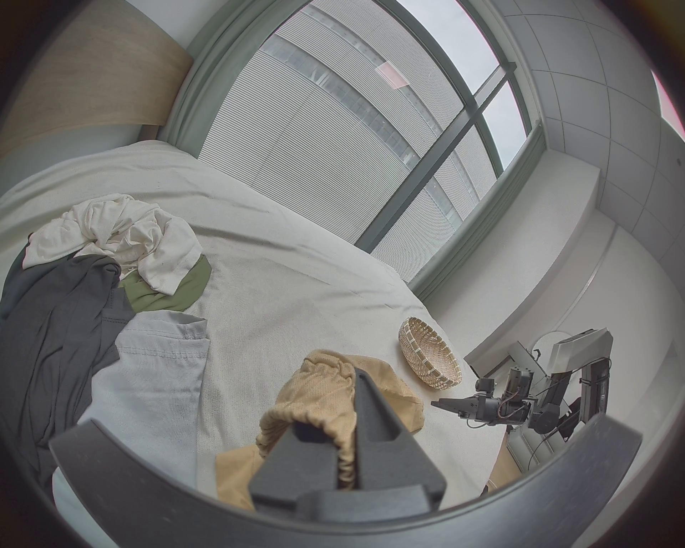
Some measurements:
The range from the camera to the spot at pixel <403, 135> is 1143 mm.
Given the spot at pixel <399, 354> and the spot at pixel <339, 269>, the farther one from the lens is the spot at pixel <339, 269>.
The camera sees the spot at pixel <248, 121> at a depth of 800 mm.
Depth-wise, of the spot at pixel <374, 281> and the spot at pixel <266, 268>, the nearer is the spot at pixel <266, 268>.
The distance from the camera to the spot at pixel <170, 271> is 234 mm.
